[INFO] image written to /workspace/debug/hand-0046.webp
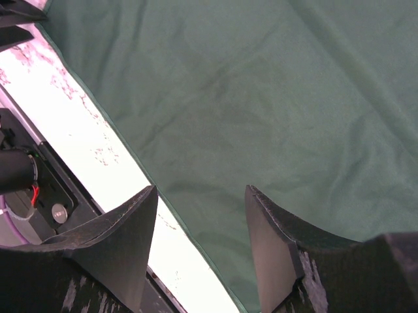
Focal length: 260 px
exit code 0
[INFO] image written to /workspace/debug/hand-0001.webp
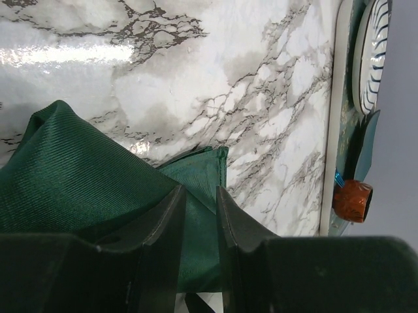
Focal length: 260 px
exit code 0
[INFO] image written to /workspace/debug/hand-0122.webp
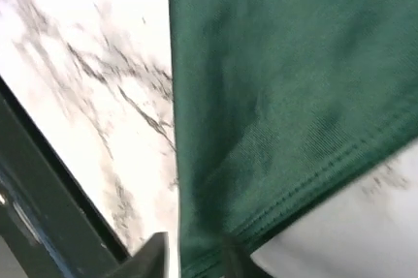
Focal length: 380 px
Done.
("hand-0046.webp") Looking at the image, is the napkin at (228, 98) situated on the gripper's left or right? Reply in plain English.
right

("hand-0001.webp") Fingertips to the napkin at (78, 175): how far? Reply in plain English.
The gap is 6.5 centimetres.

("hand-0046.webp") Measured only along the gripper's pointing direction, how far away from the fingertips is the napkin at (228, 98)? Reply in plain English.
I'd say 13.9 centimetres.

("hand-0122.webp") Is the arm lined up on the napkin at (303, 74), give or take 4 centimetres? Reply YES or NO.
NO.

